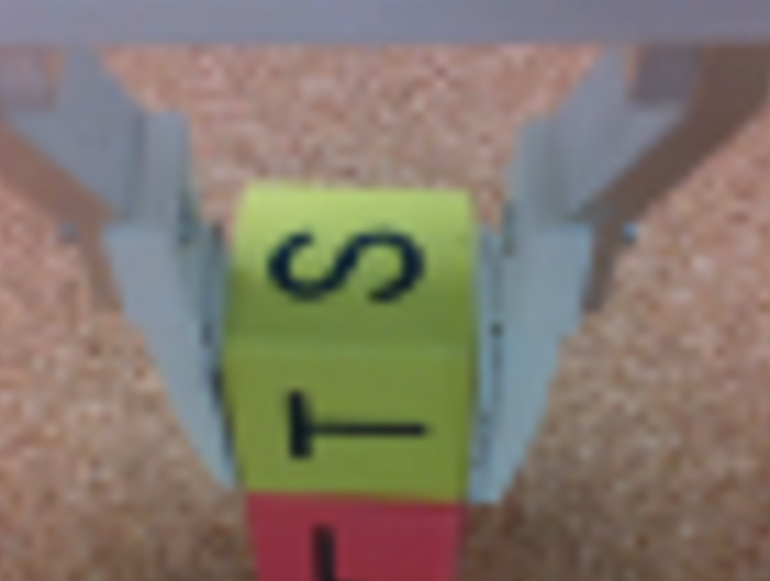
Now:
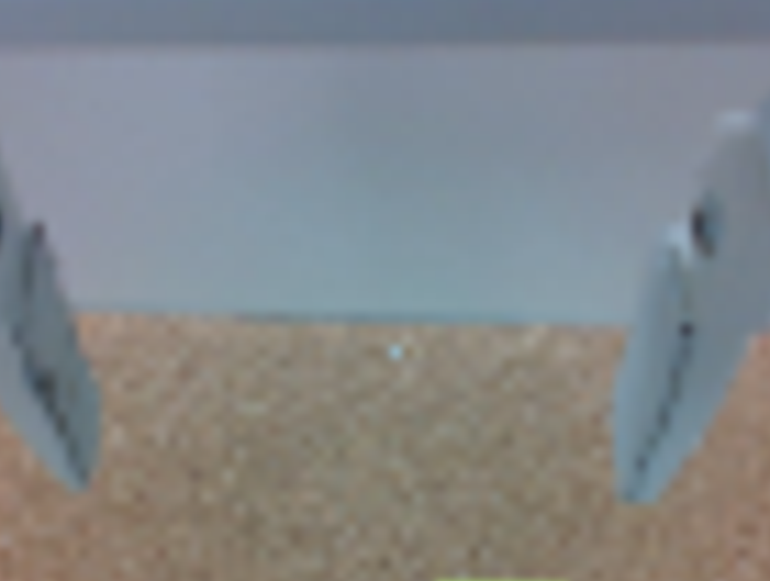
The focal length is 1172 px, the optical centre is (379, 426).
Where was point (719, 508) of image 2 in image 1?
[702, 165]
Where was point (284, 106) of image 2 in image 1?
out of view
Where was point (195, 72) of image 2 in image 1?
out of view
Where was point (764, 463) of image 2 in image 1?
[764, 108]
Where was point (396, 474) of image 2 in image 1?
[251, 144]
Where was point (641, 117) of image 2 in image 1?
out of view
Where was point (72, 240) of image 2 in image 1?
out of view
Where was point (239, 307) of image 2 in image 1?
out of view
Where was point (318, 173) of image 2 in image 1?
out of view
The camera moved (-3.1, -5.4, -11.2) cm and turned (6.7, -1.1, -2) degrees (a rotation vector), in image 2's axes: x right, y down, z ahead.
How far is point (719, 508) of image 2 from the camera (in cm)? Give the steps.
Match in image 1: (702, 165)
Lens distortion: small
Without the rotation = (702, 165) rotated by (-6.7, 1.1, 2) degrees = (727, 316)
Parallax in y = 316 − 508 = -192 px
Pixels from centre = 316 − 426 = -110 px
Depth = (focal length × move down − pixels from centre × move ahead) ÷ parallax = (1172 × (-5.4) − (-110) × (-11.2)) ÷ (-192) = (-6328.8 − 1232) ÷ (-192) = -7560.8 ÷ (-192) = 39.4 cm
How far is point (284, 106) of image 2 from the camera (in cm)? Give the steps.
Match in image 1: out of view, so can't triangulate
Depth ≈ 56.5 cm
